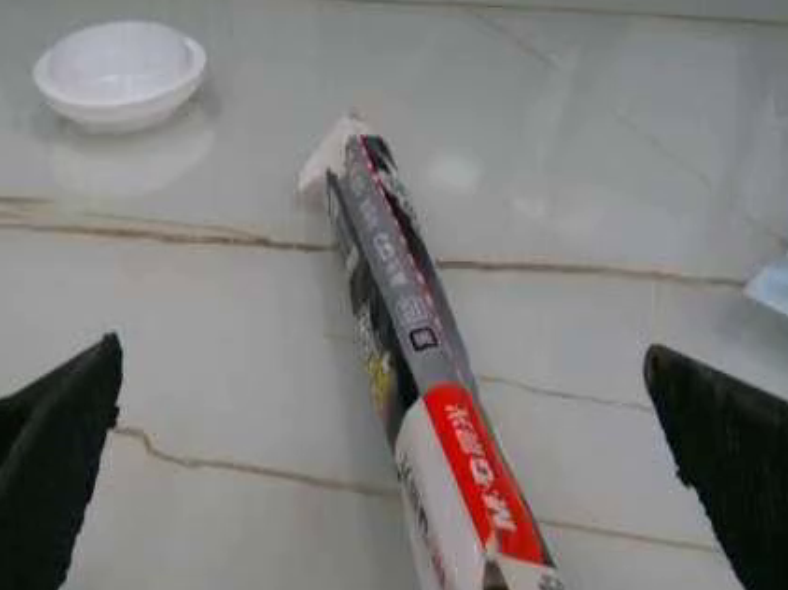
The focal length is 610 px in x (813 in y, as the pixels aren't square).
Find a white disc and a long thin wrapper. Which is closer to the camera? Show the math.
White disc: pixel (122, 75), depth ~ 37.0 cm
Long thin wrapper: pixel (445, 465), depth ~ 13.8 cm
Depths: 13.8 < 37.0
Answer: long thin wrapper
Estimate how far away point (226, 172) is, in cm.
29.8
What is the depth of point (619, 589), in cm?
15.3
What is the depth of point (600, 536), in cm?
16.4
